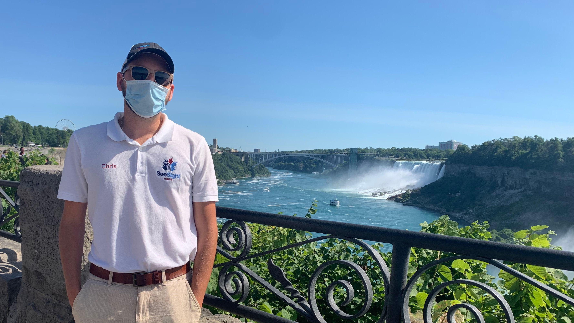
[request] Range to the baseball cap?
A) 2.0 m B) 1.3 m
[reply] B)
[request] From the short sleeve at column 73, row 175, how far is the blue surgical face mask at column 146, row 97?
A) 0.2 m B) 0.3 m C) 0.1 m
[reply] B)
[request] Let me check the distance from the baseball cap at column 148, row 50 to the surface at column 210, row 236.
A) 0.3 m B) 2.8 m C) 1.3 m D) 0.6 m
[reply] D)
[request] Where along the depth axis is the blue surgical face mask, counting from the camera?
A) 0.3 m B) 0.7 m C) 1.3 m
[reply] C)
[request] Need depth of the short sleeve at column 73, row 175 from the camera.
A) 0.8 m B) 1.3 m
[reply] B)
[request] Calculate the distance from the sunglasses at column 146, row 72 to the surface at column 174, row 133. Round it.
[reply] 0.2 m
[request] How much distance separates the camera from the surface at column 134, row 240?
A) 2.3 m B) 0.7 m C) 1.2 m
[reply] C)
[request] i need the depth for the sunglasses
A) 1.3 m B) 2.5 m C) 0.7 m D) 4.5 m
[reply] A)
